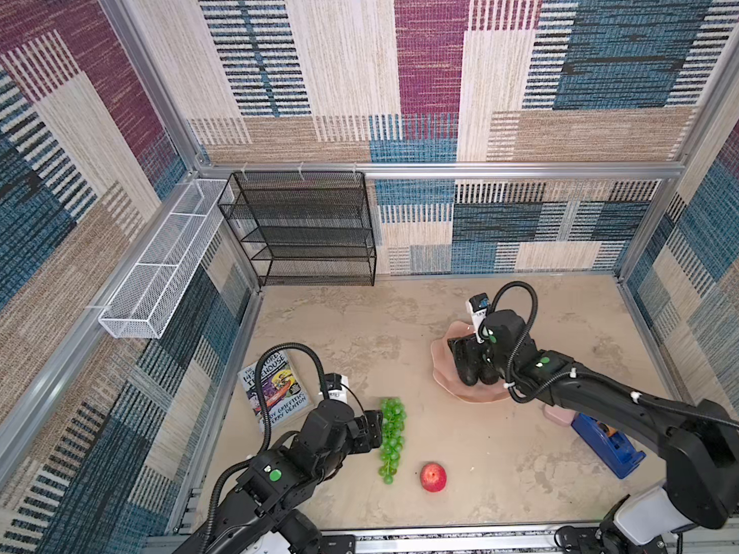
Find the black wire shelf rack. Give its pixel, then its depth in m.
(297, 228), 1.129 m
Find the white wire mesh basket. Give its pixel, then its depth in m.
(143, 304), 0.718 m
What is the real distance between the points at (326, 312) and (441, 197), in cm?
47.6
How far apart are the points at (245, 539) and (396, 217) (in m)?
0.855
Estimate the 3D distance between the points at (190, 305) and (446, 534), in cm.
78.9
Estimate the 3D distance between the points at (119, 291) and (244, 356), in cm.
42.0
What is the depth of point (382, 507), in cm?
80.7
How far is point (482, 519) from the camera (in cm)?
79.4
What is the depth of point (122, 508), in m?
0.716
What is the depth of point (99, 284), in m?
0.677
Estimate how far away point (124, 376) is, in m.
0.729
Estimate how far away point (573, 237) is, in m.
1.172
